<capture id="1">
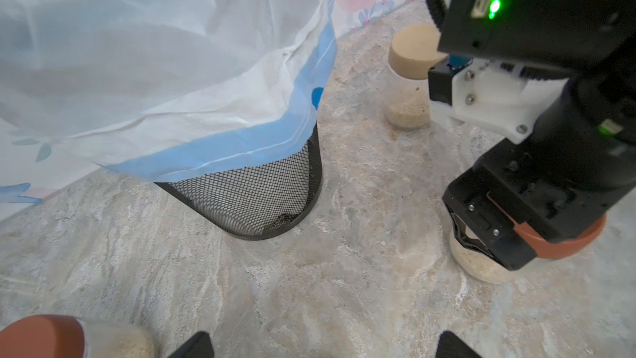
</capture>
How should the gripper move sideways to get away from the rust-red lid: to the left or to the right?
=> Right
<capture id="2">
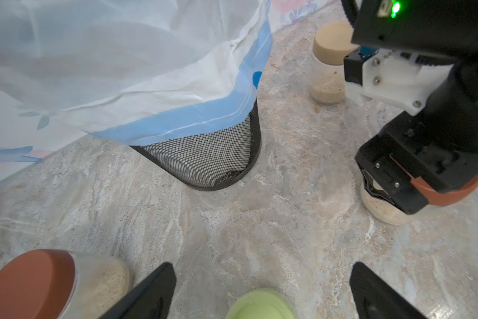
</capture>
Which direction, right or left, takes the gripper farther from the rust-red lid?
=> Right
